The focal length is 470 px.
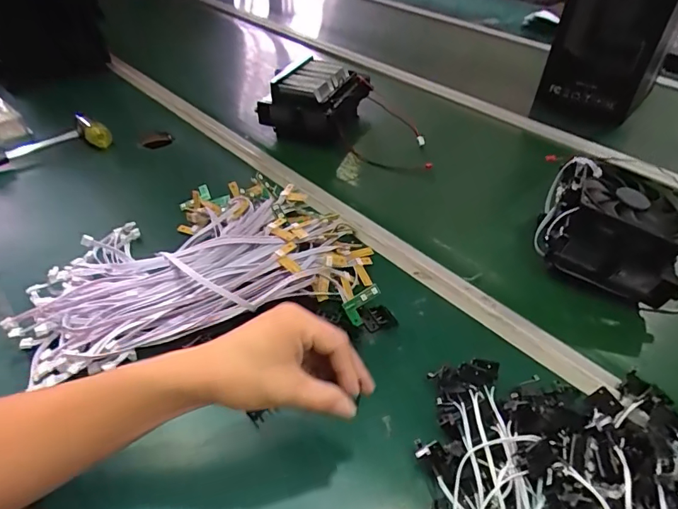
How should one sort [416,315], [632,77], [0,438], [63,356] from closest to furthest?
[0,438] < [63,356] < [416,315] < [632,77]

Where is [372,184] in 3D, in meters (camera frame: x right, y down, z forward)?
(0.050, -0.105, 0.709)

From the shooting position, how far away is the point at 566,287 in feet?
1.862

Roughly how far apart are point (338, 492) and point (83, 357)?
0.255 meters

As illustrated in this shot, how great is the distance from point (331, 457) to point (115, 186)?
0.541 metres

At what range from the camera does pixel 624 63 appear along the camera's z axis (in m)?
0.837

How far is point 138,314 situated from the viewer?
44.9 cm

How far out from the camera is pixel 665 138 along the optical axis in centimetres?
102.2

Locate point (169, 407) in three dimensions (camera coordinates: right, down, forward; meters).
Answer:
(-0.112, 0.101, 0.310)

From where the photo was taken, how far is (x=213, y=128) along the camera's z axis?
2.644 feet

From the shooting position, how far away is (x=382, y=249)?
575 mm

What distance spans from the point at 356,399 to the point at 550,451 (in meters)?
0.147

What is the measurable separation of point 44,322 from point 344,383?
1.002ft

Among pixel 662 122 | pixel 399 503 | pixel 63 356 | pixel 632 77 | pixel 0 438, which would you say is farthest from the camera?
pixel 662 122

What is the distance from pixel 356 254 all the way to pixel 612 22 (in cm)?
65.6

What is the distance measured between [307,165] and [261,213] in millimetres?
288

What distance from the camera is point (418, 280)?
53.9cm

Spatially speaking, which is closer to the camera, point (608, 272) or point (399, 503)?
point (399, 503)

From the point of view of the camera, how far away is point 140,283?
1.543 ft

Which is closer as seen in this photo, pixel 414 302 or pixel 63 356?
pixel 63 356

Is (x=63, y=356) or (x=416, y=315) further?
(x=416, y=315)

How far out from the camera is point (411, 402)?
1.384ft

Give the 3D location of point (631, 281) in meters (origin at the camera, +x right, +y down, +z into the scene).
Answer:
(0.327, 0.030, 0.525)
